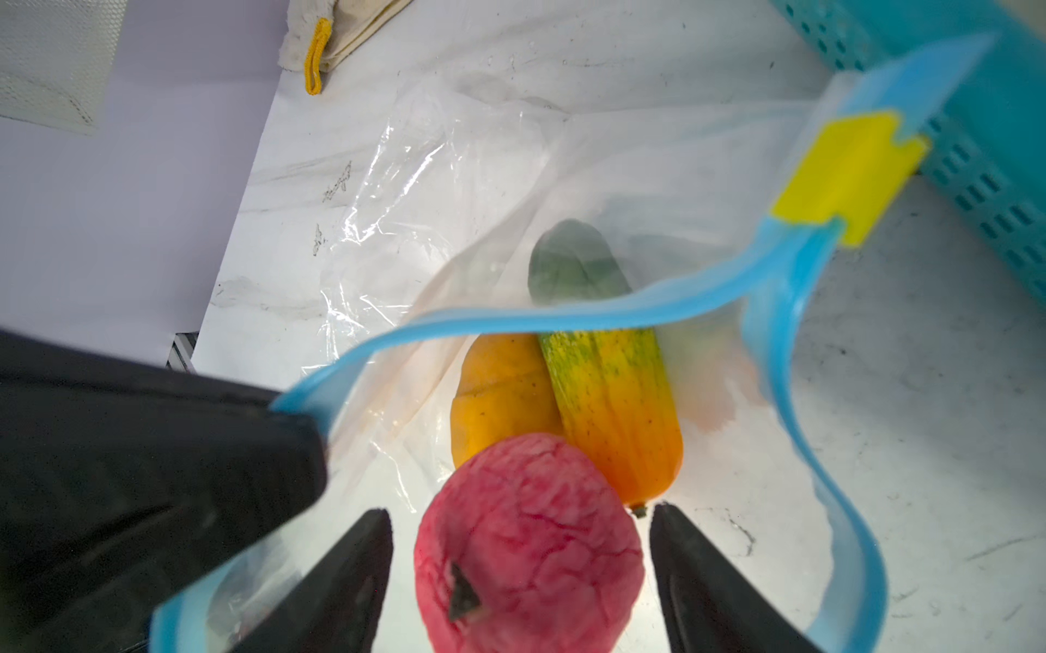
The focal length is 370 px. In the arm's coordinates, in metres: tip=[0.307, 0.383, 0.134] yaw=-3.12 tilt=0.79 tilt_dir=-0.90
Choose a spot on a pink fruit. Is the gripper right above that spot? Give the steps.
Pink fruit: at (528, 538)
Going straight down, the gripper lands at: (525, 516)
Offset right in the picture ≈ 0.001 m
Offset up in the picture ≈ -0.004 m
Picture right, in the arm's axes = (cos(yaw), sin(yaw)) = (cos(-3.12), sin(-3.12)) = (-1.000, -0.022)
Picture up, in the arm's axes = (-sin(yaw), cos(yaw)) = (0.022, -1.000)
Move = offset right × picture right + offset up × picture up = 0.001 × (-1.000, -0.022) + (-0.004) × (0.022, -1.000) = (-0.001, 0.004) m
New position = tip + move = (0.307, 0.383) + (-0.001, 0.004) = (0.306, 0.387) m
Length of the move = √((-0.001)² + 0.004²) = 0.004 m
Lined up (within 0.02 m)? 0.004 < 0.02, so yes
